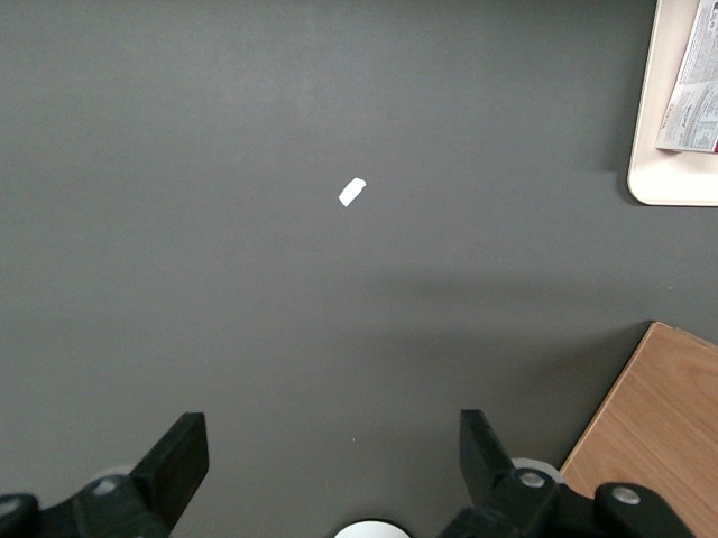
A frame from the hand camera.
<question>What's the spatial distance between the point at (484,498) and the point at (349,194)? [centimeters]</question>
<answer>48.2 centimeters</answer>
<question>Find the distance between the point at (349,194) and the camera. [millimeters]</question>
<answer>565 millimeters</answer>
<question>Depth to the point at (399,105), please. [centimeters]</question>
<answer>53.4 centimeters</answer>
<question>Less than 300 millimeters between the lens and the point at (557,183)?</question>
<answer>no</answer>
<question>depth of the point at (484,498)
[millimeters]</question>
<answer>113 millimeters</answer>
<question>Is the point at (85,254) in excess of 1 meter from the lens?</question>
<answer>no</answer>
